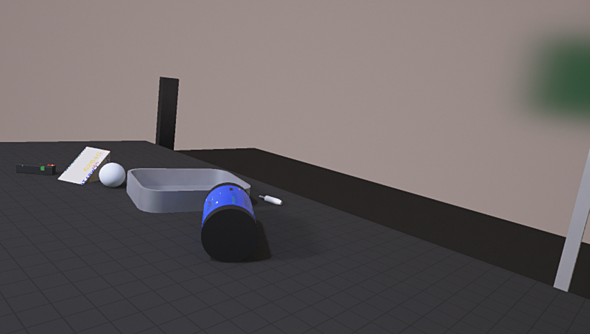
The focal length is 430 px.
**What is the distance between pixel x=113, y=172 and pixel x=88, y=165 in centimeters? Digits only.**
7.2

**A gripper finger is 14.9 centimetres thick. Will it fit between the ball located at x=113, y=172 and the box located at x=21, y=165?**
no

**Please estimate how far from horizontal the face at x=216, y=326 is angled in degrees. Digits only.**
0

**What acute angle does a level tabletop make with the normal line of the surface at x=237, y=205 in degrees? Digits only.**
79

